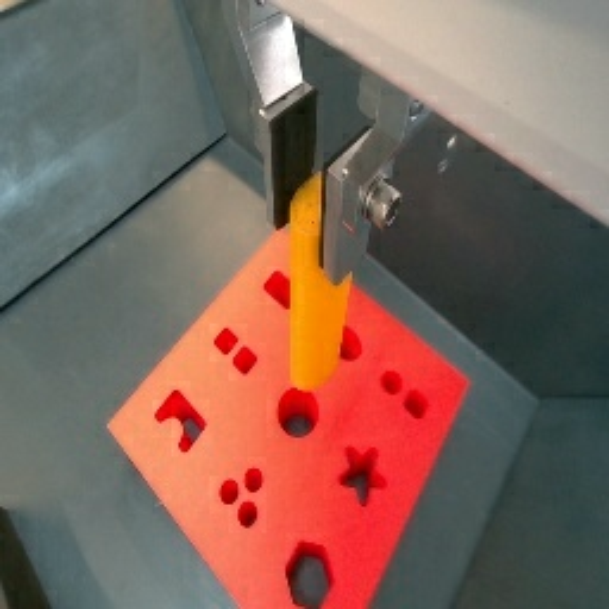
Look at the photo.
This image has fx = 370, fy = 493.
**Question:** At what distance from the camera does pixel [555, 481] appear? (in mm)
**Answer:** 318 millimetres.

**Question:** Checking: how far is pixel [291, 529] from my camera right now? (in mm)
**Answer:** 283 millimetres.

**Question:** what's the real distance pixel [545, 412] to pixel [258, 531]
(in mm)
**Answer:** 296 millimetres.

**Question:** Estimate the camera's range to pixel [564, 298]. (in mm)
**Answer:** 330 millimetres.

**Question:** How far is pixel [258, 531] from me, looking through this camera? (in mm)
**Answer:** 282 millimetres.

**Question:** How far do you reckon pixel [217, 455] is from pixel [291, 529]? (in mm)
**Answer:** 75 millimetres.

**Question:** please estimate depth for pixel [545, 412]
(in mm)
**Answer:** 368 millimetres.

